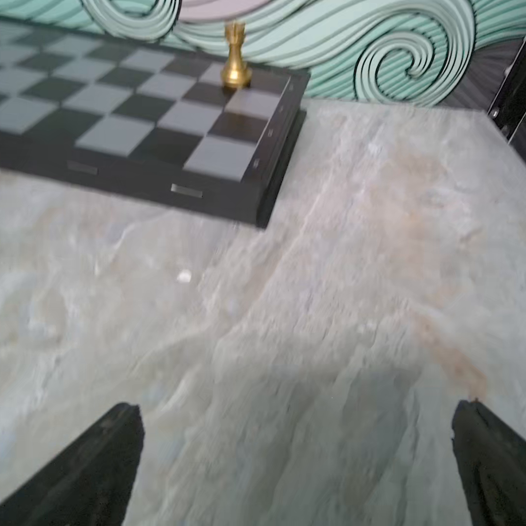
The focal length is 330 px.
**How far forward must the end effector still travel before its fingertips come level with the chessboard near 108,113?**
0.212 m.

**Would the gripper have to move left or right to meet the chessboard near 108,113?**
Left.

